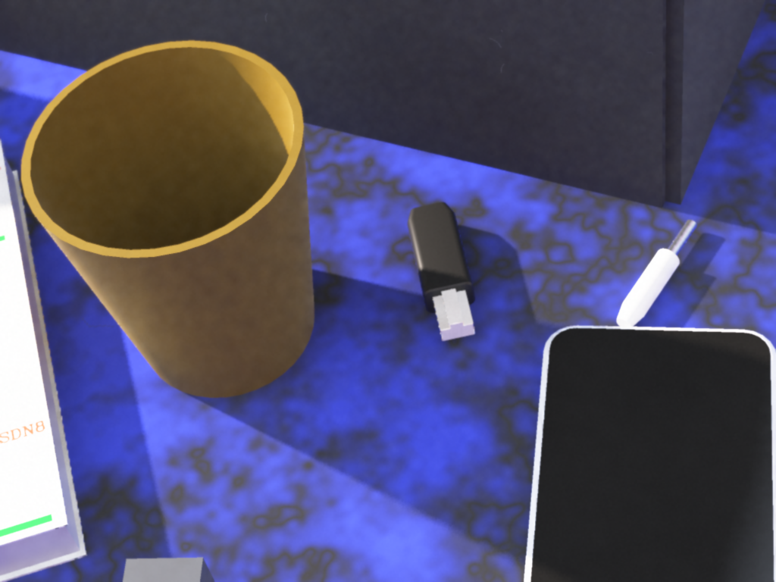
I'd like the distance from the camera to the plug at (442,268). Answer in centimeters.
Somewhere near 56.4 cm.
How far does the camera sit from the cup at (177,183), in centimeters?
Its depth is about 56.6 cm.
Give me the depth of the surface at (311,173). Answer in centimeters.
It's 61.7 cm away.
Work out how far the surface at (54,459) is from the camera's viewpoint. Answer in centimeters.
Approximately 52.7 cm.
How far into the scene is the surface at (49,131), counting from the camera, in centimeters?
The camera is 51.7 cm from the surface at (49,131).
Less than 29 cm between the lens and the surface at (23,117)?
No.
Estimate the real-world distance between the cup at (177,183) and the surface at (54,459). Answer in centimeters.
Best guess: 10.7 cm.
